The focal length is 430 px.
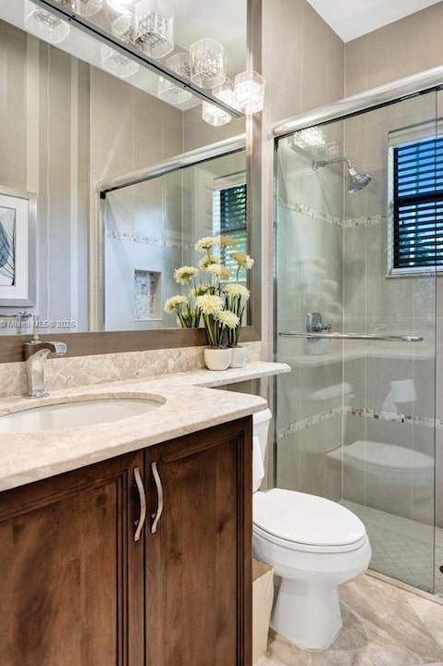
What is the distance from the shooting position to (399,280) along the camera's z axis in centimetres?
196

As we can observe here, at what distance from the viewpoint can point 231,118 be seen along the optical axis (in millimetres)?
1875

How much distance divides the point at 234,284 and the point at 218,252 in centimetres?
17

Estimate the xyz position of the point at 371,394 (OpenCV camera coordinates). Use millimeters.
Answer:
(769, 313, 2154)

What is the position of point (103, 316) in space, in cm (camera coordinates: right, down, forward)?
(-38, -5, 142)

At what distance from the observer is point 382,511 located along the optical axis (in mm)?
2069

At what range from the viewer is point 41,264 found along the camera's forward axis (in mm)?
1274

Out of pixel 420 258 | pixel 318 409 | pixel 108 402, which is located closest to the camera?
pixel 108 402

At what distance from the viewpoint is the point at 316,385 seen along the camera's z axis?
2267mm

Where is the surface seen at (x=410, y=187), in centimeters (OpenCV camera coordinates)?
(89, -69, 195)

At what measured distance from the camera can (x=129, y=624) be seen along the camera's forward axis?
2.85ft

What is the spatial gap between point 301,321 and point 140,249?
978 millimetres

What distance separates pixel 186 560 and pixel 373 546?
1.37 meters

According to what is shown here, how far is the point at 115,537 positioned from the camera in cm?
84

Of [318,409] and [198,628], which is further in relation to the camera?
[318,409]

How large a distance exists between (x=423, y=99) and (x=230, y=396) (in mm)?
1556

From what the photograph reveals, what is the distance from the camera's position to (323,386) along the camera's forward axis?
228 cm

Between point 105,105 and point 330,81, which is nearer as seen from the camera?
point 105,105

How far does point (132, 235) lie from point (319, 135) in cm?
115

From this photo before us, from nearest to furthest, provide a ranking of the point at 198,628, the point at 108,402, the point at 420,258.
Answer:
the point at 198,628, the point at 108,402, the point at 420,258

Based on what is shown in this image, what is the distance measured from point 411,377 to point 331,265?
707mm

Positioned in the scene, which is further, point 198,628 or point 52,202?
point 52,202

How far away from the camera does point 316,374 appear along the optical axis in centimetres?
225
